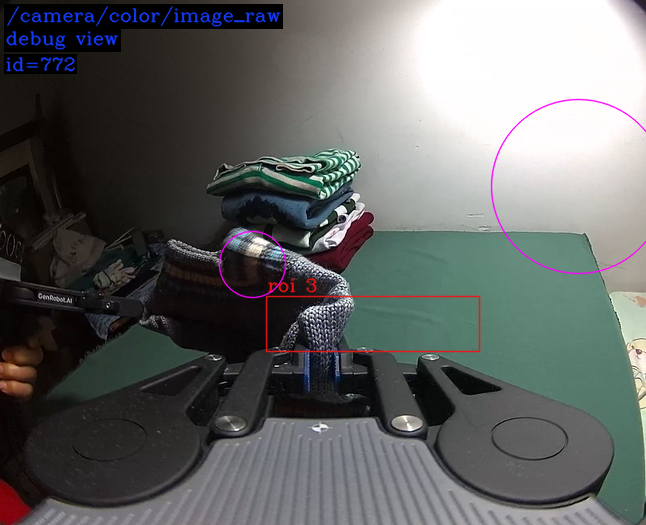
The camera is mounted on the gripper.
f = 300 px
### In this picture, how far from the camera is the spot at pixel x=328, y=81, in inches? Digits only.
23

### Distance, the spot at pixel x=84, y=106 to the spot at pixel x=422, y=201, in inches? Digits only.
69

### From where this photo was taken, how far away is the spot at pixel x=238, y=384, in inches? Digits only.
3

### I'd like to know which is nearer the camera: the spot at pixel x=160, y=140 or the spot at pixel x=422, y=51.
spot at pixel x=422, y=51

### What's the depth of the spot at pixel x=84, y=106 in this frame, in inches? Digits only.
43

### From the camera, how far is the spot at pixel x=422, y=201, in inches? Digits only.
24

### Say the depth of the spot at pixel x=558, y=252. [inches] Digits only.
17

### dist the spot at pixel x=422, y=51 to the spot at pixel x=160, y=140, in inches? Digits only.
36

